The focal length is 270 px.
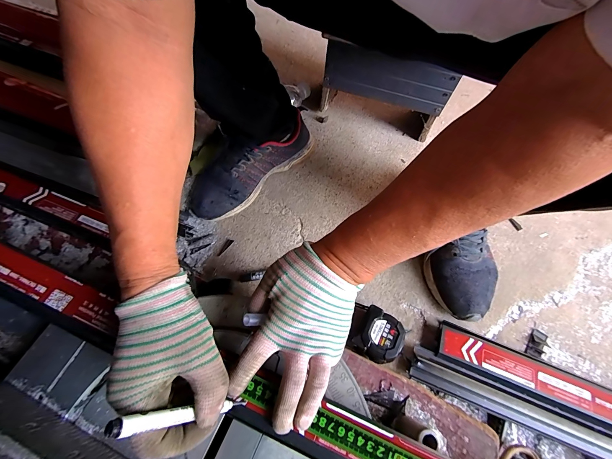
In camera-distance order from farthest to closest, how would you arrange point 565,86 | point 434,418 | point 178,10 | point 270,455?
point 434,418 > point 270,455 > point 178,10 > point 565,86

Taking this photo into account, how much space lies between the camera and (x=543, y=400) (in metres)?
0.387

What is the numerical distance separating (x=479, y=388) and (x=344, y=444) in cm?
24.0

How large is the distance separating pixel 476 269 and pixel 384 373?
0.709 ft

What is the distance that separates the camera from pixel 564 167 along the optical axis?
169 mm

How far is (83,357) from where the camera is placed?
1.006ft

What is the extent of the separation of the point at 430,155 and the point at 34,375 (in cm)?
46.5

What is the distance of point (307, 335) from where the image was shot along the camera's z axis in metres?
0.271

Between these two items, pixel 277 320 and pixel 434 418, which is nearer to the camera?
pixel 277 320

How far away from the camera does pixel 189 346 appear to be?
0.215 metres

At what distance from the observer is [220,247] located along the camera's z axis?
0.493m

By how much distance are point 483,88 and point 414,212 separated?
67.7 cm

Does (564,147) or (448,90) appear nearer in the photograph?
(564,147)

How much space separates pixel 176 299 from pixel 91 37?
0.204 meters

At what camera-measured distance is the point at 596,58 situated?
0.498 ft

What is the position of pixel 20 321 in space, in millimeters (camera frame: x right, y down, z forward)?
(-362, 116, 346)

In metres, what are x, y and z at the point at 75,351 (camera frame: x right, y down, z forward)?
(-0.261, 0.138, 0.309)

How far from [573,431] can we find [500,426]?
10.3 centimetres

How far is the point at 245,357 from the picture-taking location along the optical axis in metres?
0.267

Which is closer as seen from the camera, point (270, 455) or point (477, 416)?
point (270, 455)

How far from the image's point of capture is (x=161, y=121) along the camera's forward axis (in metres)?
0.231

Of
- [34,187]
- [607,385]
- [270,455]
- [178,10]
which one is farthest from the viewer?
[34,187]

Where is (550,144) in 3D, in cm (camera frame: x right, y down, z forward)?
(15.1, -5.3, 16.8)
